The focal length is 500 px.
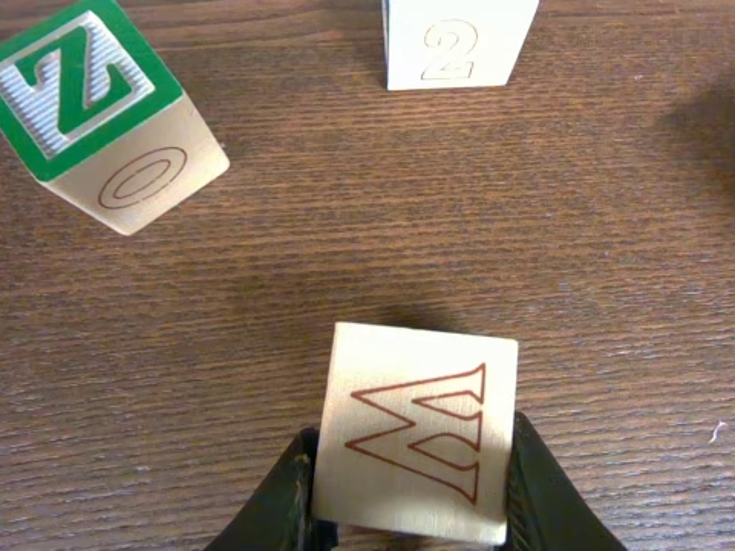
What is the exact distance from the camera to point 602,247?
4.55 inches

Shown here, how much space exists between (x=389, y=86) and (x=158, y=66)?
5.5cm

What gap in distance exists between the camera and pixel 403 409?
0.254 ft

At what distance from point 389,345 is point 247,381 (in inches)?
1.75

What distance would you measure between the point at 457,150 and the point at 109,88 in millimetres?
76

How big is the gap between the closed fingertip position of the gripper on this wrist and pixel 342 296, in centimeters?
3.7

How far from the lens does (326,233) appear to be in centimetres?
11.9

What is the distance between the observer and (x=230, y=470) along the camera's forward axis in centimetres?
10.6

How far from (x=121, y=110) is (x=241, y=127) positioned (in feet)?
0.121

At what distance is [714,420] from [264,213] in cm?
11.3

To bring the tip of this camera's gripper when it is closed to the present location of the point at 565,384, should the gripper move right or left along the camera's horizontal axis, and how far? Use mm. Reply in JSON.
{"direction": "right", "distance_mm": 39}

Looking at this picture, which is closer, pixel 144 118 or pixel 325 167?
pixel 144 118

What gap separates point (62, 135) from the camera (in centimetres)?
9.2

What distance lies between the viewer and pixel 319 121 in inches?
4.97

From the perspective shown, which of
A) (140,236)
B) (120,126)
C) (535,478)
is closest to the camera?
(535,478)

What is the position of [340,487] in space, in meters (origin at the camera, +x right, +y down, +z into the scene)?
(-0.004, 0.032, 0.075)

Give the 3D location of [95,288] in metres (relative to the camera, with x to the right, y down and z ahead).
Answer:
(-0.062, 0.003, 0.117)

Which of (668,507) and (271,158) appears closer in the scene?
(668,507)

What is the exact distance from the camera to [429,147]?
12.4cm

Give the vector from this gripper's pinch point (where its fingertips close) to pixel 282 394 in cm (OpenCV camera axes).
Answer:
(-2.4, -0.8, 1.5)

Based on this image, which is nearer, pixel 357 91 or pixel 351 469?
pixel 351 469

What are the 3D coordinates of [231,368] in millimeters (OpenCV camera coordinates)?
(-30, 20, 112)

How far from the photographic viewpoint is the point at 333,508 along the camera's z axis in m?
0.072

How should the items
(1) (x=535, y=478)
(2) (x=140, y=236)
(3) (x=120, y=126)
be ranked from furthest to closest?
(2) (x=140, y=236) → (3) (x=120, y=126) → (1) (x=535, y=478)

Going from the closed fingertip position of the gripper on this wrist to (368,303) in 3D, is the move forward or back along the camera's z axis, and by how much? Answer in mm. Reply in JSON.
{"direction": "forward", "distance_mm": 19}

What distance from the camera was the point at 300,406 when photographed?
10.9cm

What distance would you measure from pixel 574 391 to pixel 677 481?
2.8 centimetres
